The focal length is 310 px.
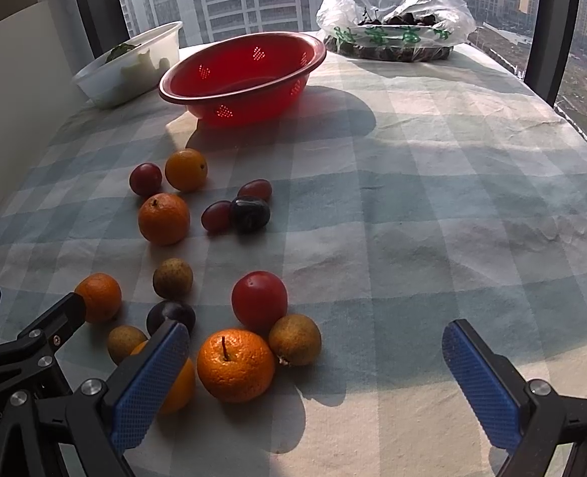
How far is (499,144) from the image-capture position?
25.3cm

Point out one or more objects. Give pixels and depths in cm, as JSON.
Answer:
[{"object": "red tomato", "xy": [260, 300], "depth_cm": 15.6}, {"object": "longan", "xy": [295, 340], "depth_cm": 14.3}]

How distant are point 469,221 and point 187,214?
0.671ft

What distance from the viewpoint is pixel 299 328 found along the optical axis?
0.478ft

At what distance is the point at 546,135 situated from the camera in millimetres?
259

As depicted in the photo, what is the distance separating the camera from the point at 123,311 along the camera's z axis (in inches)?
7.46

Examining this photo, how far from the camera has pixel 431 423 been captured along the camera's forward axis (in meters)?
0.124

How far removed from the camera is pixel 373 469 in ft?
0.376

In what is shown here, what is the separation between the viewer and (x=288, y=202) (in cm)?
23.0

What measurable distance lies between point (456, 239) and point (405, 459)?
14.3 centimetres

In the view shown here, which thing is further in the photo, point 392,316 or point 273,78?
point 273,78

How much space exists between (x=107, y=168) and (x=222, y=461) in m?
0.321

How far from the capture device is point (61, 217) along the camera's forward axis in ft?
0.869

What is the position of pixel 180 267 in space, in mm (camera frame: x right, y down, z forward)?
(-71, 18, 184)

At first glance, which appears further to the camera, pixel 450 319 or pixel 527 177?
pixel 527 177

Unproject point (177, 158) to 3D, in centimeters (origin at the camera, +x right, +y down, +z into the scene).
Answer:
(-9.7, -6.6, 23.9)

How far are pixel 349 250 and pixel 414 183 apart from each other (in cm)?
8.5
